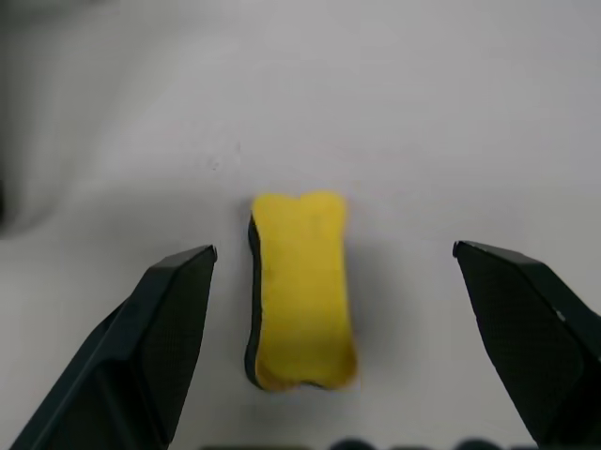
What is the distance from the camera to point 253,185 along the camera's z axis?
157 mm

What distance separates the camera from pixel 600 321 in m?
0.065

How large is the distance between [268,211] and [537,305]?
0.090 metres

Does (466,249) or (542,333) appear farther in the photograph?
(466,249)

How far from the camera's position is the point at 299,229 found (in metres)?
0.136

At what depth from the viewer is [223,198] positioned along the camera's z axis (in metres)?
0.152

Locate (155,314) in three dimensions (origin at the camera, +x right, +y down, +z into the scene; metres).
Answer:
(-0.025, 0.016, 0.066)

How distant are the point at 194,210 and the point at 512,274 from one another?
11.2 cm

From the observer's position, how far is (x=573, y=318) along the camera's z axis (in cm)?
6.5

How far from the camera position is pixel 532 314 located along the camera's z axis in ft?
0.233

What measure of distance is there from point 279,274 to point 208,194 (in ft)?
0.160

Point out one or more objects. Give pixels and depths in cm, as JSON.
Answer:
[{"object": "yellow eraser", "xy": [302, 286], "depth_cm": 12.6}]

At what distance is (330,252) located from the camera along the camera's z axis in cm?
13.4

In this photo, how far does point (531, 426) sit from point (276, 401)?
0.072 meters

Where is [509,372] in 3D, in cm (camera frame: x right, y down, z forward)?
(4.5, 3.1, 7.8)

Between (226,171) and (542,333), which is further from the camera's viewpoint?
(226,171)

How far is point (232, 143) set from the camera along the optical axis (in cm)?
16.5

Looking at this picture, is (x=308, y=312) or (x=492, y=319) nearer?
(x=492, y=319)
